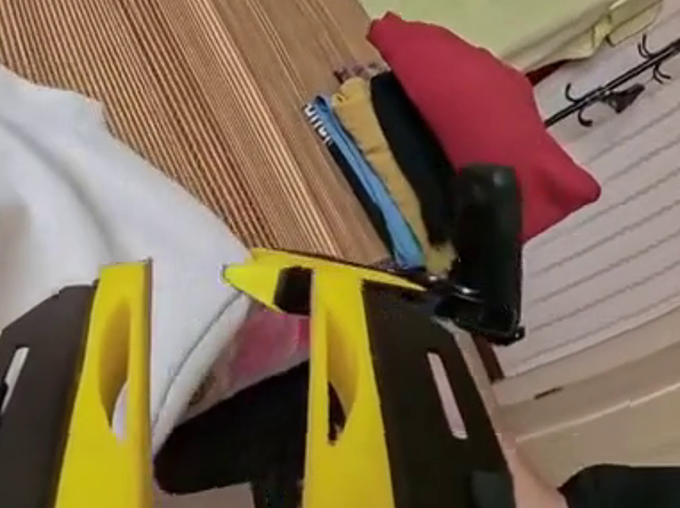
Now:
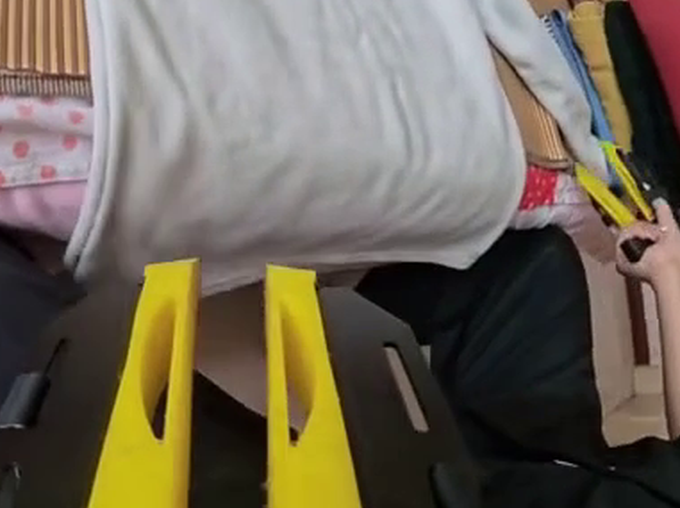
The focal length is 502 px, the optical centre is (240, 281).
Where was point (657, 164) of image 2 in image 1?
[451, 234]
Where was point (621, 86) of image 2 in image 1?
[401, 163]
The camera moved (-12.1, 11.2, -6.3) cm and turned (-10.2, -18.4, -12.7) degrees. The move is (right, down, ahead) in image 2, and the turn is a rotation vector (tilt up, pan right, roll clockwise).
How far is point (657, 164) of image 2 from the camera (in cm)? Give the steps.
Match in image 1: (451, 234)
Lens distortion: too large to triangulate
Depth: about 75.5 cm
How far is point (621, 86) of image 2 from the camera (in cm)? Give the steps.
Match in image 1: (401, 163)
Lens distortion: too large to triangulate
Depth: about 75.2 cm
